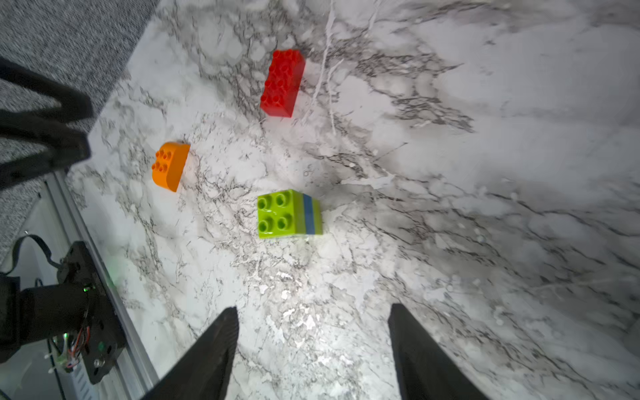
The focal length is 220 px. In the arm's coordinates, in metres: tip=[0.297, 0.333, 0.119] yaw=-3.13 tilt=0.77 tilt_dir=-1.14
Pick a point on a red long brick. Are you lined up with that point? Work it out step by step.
Red long brick: pixel (282, 82)
Where the gripper would land, going straight down: (359, 285)
Offset right in the image ≈ -0.069 m
Offset up in the image ≈ 0.188 m
Image right, in the arm's axes = (cos(yaw), sin(yaw)) = (cos(-3.13), sin(-3.13)) = (-1.000, -0.012)
Image up, in the arm's axes = (-sin(yaw), cos(yaw)) = (0.012, -1.000)
Move = offset right · image right + offset up · image up = -0.069 · (-1.000, -0.012) + 0.188 · (0.012, -1.000) = (0.071, -0.187) m
Goal = tip + move = (0.297, 0.333) + (0.071, -0.187) = (0.368, 0.146) m
Distance to move = √(0.071² + (-0.187)²) = 0.200 m
Lined up (within 0.02 m)? 0.200 ≥ 0.02, so no
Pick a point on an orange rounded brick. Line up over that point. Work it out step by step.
Orange rounded brick: pixel (170, 165)
Where the gripper would land, going straight down: (359, 285)
Offset right in the image ≈ -0.239 m
Offset up in the image ≈ 0.127 m
Image right, in the arm's axes = (cos(yaw), sin(yaw)) = (cos(-3.13), sin(-3.13)) = (-1.000, -0.012)
Image up, in the arm's axes = (-sin(yaw), cos(yaw)) = (0.012, -1.000)
Move = offset right · image right + offset up · image up = -0.239 · (-1.000, -0.012) + 0.127 · (0.012, -1.000) = (0.241, -0.124) m
Goal = tip + move = (0.297, 0.333) + (0.241, -0.124) = (0.538, 0.209) m
Distance to move = √(0.241² + (-0.124)²) = 0.271 m
Lined up before the move (within 0.02 m)? 0.271 ≥ 0.02, so no
